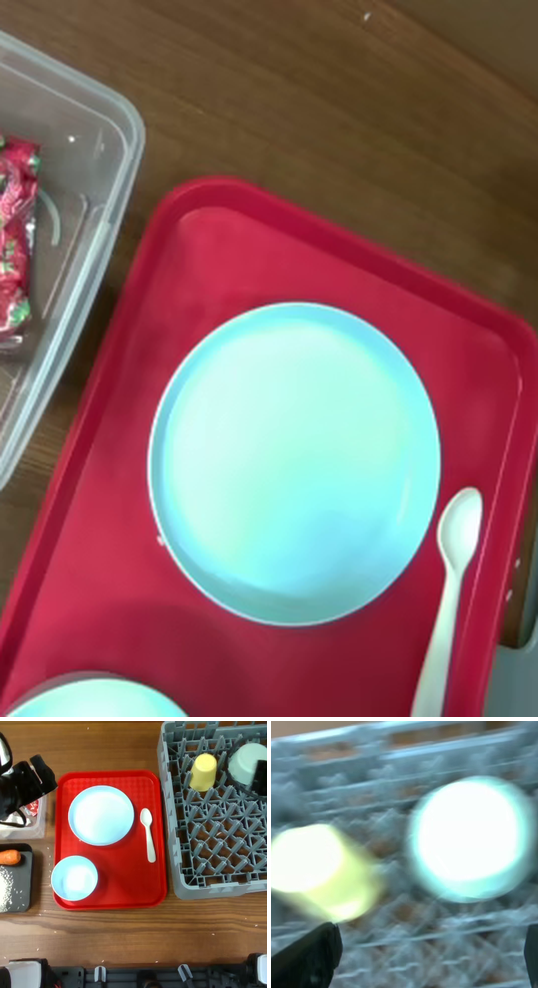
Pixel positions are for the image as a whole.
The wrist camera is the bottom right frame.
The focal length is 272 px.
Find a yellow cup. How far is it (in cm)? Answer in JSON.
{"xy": [320, 871], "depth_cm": 20.8}
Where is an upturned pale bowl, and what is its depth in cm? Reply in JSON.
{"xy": [474, 838], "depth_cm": 22.9}
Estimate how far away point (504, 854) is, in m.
0.222
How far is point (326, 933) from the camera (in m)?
0.085
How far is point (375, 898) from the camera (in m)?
0.281
